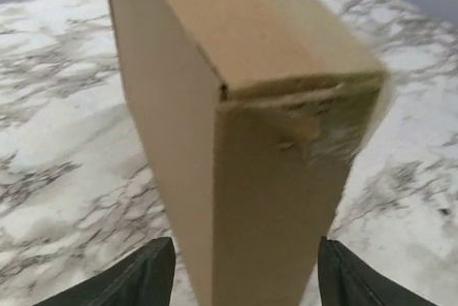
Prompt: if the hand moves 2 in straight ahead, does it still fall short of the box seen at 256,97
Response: nope

